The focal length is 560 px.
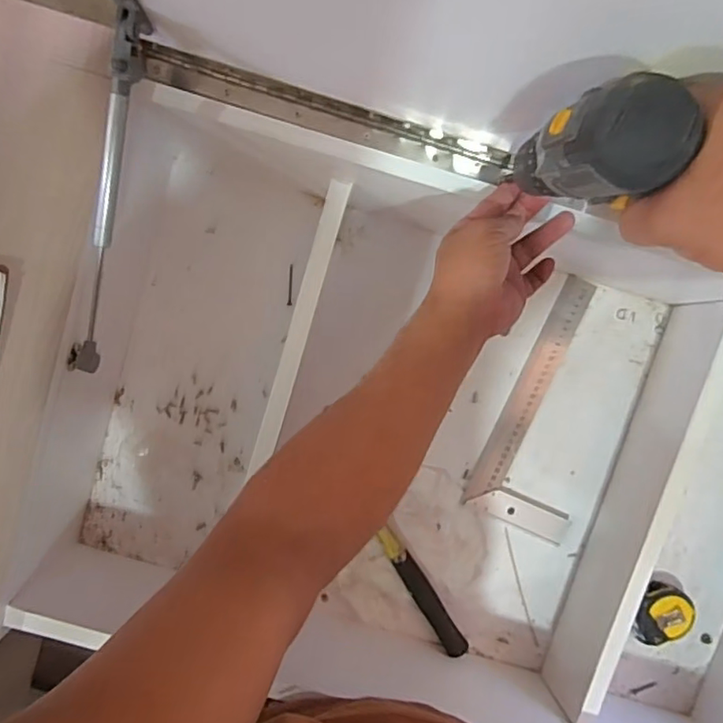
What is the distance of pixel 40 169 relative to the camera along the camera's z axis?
0.455m

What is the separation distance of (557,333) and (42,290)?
0.559m

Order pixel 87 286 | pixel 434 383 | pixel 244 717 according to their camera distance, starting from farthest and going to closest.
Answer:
1. pixel 87 286
2. pixel 434 383
3. pixel 244 717

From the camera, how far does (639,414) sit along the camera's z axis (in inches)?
27.86

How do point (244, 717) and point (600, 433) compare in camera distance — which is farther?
point (600, 433)

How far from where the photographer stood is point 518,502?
2.270 ft

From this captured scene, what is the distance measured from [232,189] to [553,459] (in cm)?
50.2

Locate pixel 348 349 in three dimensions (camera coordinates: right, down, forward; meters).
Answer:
(-0.018, -0.013, 0.706)

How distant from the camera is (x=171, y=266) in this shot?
646mm

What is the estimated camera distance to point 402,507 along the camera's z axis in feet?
2.221

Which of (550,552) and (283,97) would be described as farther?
(550,552)

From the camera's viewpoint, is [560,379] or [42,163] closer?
[42,163]

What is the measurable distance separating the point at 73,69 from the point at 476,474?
0.579m

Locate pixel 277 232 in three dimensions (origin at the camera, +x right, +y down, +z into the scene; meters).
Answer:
(-0.100, -0.148, 0.653)

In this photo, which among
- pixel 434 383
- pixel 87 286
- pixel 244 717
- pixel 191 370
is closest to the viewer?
pixel 244 717

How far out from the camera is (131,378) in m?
0.651

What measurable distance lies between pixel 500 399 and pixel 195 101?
460 mm

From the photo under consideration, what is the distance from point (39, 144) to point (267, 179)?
24.5 centimetres

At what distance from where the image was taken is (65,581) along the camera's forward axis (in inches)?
24.90

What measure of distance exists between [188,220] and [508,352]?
1.345 ft

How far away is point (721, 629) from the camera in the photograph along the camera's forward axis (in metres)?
0.719

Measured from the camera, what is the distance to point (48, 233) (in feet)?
1.510

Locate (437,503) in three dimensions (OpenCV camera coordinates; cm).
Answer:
(9.2, 17.5, 68.1)
